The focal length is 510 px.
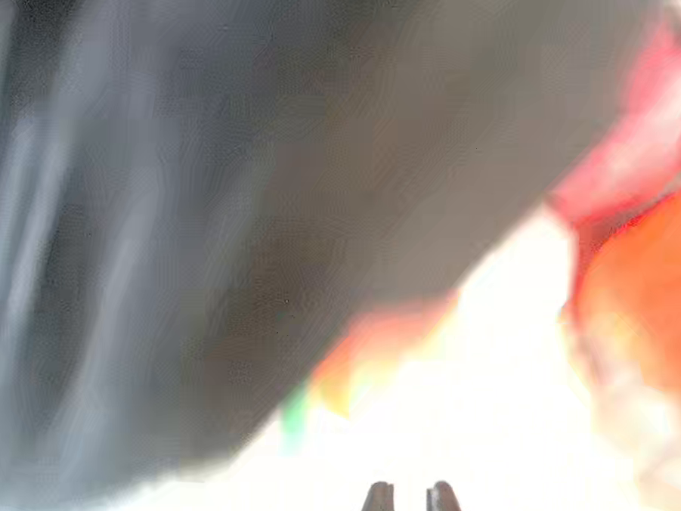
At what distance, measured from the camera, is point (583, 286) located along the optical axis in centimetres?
16.1

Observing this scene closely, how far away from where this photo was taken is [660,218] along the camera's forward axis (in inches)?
5.49

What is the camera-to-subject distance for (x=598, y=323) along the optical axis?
15.2 cm

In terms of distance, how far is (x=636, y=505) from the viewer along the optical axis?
0.538 ft

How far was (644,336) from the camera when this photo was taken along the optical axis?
0.14m

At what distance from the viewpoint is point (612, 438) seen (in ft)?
0.55
